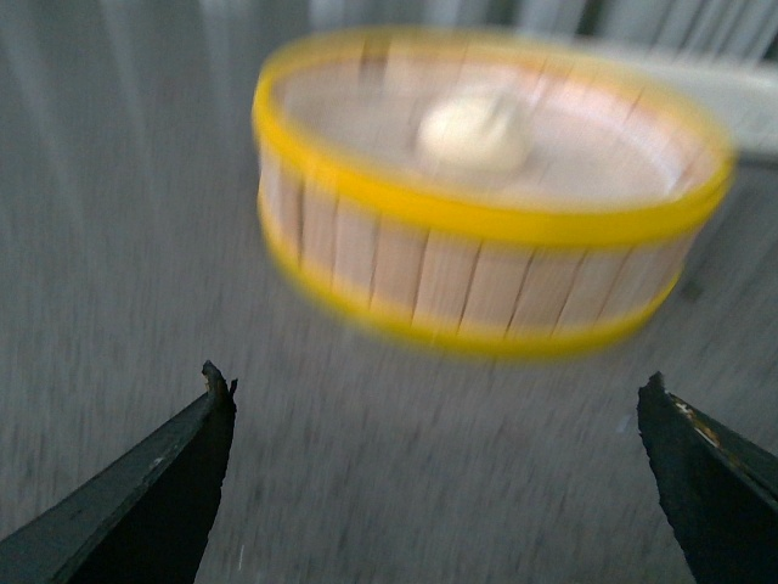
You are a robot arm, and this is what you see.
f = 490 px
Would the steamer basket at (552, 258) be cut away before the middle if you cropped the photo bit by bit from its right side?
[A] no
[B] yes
[B]
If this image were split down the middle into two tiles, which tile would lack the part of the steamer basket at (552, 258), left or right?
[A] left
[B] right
[A]
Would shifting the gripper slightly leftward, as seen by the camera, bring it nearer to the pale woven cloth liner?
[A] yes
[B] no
[B]
